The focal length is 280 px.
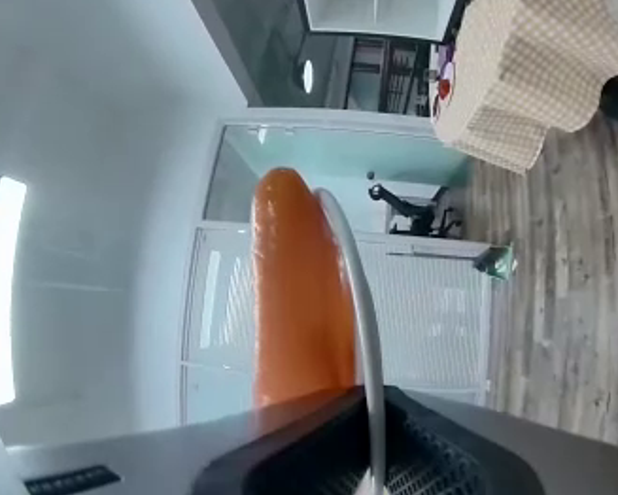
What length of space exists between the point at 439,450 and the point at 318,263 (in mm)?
73

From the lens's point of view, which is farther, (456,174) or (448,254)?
(456,174)

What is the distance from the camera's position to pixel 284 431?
7.2 centimetres

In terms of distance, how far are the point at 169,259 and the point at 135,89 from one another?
1.54 m

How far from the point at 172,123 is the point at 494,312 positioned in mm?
3160

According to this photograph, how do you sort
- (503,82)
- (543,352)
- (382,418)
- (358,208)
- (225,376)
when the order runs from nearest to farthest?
(382,418) → (503,82) → (543,352) → (225,376) → (358,208)

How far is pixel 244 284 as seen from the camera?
2.14 meters

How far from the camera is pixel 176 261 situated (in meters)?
2.28

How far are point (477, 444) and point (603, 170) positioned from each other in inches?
52.40

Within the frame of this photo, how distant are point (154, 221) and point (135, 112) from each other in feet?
3.96

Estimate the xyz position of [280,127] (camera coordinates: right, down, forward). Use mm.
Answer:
(-262, -1004, 2348)

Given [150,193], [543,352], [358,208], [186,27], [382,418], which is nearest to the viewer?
[382,418]

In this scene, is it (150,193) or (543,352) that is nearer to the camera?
(543,352)

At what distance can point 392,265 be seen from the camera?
75.70 inches

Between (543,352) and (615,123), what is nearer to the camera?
(615,123)

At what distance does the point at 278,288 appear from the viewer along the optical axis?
107 millimetres

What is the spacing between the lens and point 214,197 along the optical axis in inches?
95.20

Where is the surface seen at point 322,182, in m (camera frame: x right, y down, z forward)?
(0.140, -0.753, 3.271)

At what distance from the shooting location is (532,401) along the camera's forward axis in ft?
3.65

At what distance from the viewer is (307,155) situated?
2.76 meters

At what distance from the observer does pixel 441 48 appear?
78.1cm

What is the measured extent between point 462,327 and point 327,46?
495.9 centimetres

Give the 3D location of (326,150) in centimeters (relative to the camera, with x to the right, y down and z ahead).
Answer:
(13.8, -90.5, 259.4)
